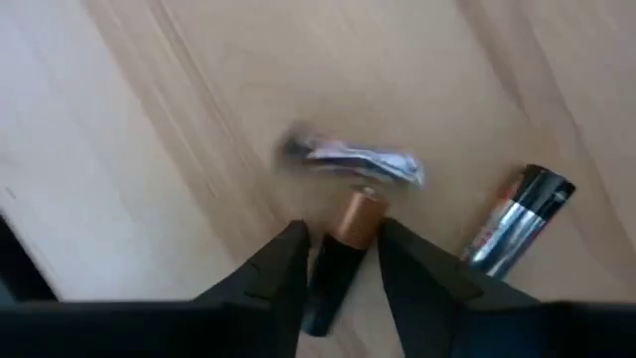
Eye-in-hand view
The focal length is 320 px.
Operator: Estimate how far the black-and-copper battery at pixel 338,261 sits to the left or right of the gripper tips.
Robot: Should be 4 millimeters to the left.
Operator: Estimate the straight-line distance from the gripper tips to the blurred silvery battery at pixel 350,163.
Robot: roughly 27 millimeters
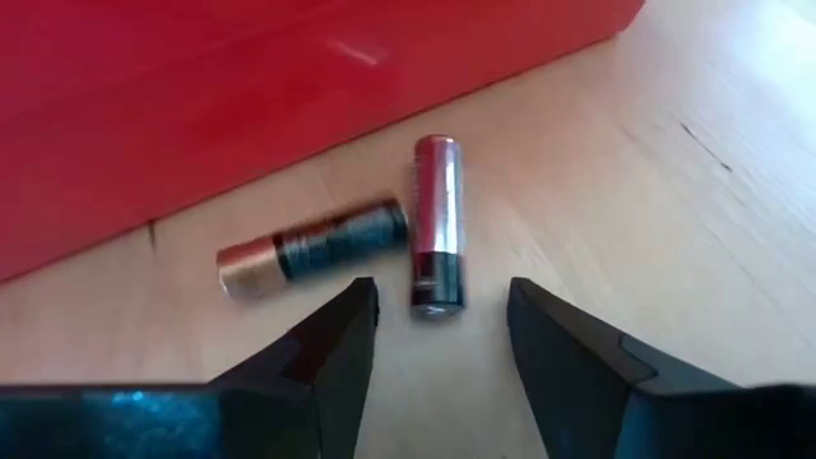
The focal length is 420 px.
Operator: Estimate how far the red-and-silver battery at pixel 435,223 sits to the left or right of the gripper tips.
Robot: Should be 3 millimeters to the left.
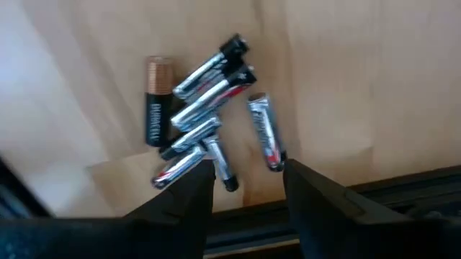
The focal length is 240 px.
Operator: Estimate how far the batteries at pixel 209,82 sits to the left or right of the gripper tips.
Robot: Should be 21 millimeters to the left.
